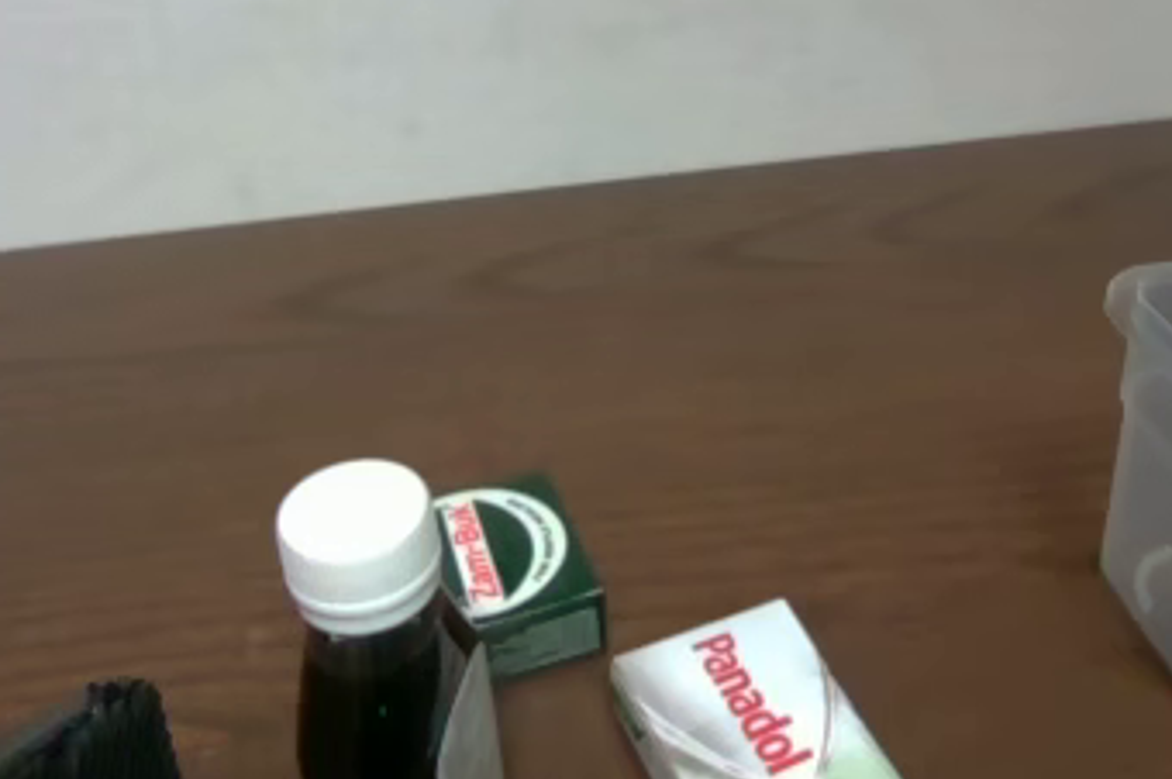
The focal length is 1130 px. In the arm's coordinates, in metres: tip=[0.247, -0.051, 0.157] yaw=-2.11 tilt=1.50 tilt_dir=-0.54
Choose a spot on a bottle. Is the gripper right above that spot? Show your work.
Bottle: at (398, 742)
Going straight down, the gripper lands: below the picture
Gap right in the picture ≈ -0.055 m
Gap up in the picture ≈ 0.084 m
Picture right, in the arm's axes = (cos(yaw), sin(yaw)) = (cos(-2.11), sin(-2.11)) = (-0.513, -0.858)
Picture up, in the arm's axes = (-sin(yaw), cos(yaw)) = (0.858, -0.513)
Move = gap right × picture right + gap up × picture up = -0.055 × (-0.513, -0.858) + 0.084 × (0.858, -0.513) = (0.100, 0.004) m
New position = tip + move = (0.247, -0.051) + (0.100, 0.004) = (0.347, -0.047) m
Distance to move = √(0.100² + 0.004²) = 0.100 m
Lined up (within 0.02 m)? 0.100 ≥ 0.02, so no
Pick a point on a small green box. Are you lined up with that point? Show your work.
Small green box: at (518, 570)
Going straight down, the gripper lands: below the picture
Gap right in the picture ≈ -0.046 m
Gap up in the picture ≈ 0.176 m
Picture right, in the arm's axes = (cos(yaw), sin(yaw)) = (cos(-2.11), sin(-2.11)) = (-0.513, -0.858)
Picture up, in the arm's axes = (-sin(yaw), cos(yaw)) = (0.858, -0.513)
Move = gap right × picture right + gap up × picture up = -0.046 × (-0.513, -0.858) + 0.176 × (0.858, -0.513) = (0.175, -0.051) m
New position = tip + move = (0.247, -0.051) + (0.175, -0.051) = (0.422, -0.102) m
Distance to move = √(0.175² + (-0.051)²) = 0.182 m
Lined up (within 0.02 m)? 0.182 ≥ 0.02, so no
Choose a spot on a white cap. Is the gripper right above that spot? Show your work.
White cap: at (360, 532)
Going straight down, the gripper lands: below the picture
Gap right in the picture ≈ -0.058 m
Gap up in the picture ≈ 0.093 m
Picture right, in the arm's axes = (cos(yaw), sin(yaw)) = (cos(-2.11), sin(-2.11)) = (-0.513, -0.858)
Picture up, in the arm's axes = (-sin(yaw), cos(yaw)) = (0.858, -0.513)
Move = gap right × picture right + gap up × picture up = -0.058 × (-0.513, -0.858) + 0.093 × (0.858, -0.513) = (0.110, 0.002) m
New position = tip + move = (0.247, -0.051) + (0.110, 0.002) = (0.357, -0.049) m
Distance to move = √(0.110² + 0.002²) = 0.110 m
Lined up (within 0.02 m)? 0.110 ≥ 0.02, so no
